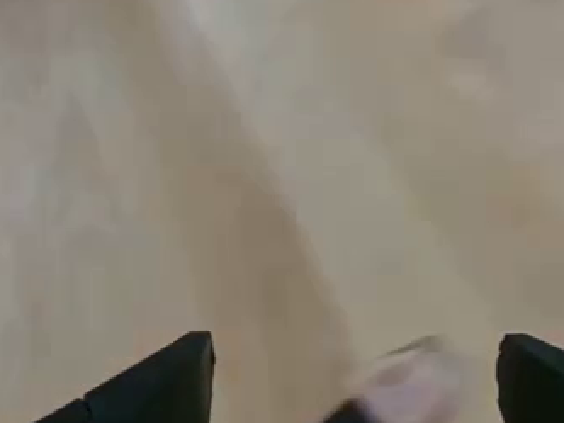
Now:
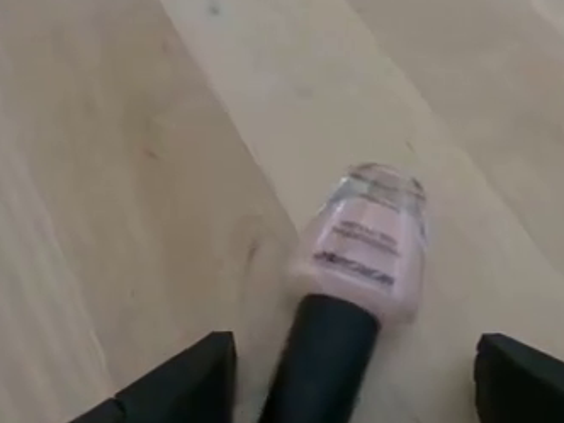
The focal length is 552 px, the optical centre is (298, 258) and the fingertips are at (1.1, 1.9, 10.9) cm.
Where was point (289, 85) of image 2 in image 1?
[376, 262]
